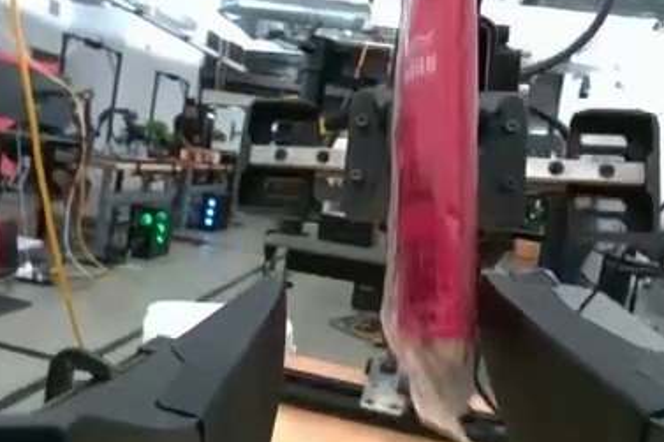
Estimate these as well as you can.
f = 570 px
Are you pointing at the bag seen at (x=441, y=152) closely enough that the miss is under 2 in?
yes
